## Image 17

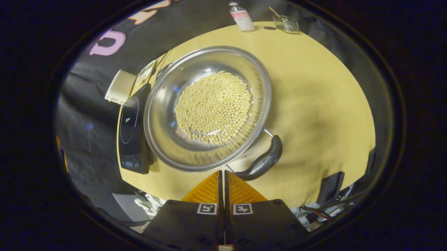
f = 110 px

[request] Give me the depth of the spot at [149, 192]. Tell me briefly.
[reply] Close to 315 millimeters.
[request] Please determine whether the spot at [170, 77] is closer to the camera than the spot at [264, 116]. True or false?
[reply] false
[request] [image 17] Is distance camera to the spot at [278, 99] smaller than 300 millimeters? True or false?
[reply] true
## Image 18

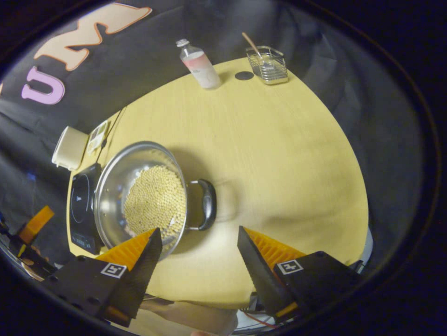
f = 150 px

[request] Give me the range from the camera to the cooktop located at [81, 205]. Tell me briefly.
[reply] About 327 millimeters from the camera.
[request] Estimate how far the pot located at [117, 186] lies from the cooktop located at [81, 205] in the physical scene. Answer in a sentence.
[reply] It comes to 249 millimeters.
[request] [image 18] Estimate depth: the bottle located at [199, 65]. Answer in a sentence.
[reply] That's 283 millimeters.
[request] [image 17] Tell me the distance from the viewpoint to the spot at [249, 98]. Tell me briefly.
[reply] 213 millimeters from the camera.
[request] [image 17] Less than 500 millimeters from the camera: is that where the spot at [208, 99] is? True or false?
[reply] true
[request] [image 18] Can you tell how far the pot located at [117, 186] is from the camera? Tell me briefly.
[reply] 305 millimeters.
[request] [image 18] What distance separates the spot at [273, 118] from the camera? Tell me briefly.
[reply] About 289 millimeters.
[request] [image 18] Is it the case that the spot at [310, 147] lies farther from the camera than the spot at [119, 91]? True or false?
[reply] false
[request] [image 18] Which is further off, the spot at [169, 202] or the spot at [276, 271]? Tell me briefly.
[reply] the spot at [169, 202]
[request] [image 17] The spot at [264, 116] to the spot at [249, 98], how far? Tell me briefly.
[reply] 88 millimeters or so.
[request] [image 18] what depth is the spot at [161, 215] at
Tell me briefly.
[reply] About 277 millimeters from the camera.
